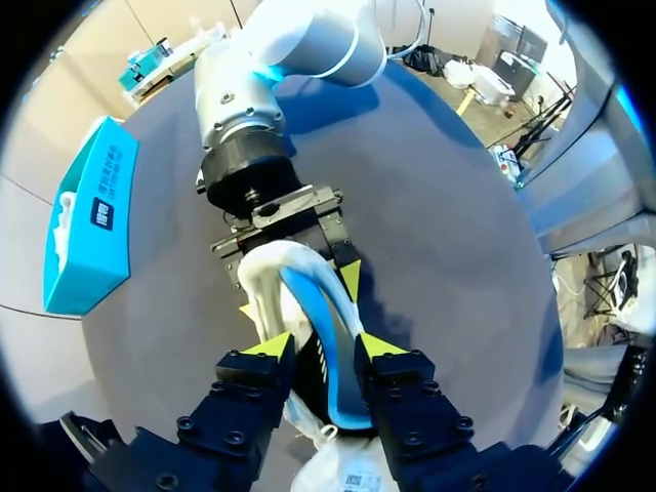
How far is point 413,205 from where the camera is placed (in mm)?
245

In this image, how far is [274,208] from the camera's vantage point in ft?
0.598

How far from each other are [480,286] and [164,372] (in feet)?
1.496

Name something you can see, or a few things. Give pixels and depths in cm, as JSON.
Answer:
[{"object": "blue insole", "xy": [328, 332], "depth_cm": 12.6}]

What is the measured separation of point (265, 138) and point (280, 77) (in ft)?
0.522

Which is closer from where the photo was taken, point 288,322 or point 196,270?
point 288,322

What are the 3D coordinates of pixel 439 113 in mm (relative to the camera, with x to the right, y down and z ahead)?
(194, -237, 280)

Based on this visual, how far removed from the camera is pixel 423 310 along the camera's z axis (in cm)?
21.7

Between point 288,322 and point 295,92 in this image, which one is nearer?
point 288,322

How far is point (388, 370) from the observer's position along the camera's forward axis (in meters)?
0.074

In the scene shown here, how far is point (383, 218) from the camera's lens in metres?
0.245

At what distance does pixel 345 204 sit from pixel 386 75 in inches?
12.35

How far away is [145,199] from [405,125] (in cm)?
47.4

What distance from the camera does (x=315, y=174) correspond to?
0.266 meters

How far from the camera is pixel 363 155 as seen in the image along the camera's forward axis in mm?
267

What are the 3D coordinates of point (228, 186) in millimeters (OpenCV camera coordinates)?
(-65, -43, 130)

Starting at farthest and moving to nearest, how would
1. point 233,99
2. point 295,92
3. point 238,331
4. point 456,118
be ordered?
1. point 295,92
2. point 456,118
3. point 238,331
4. point 233,99

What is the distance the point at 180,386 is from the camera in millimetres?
214
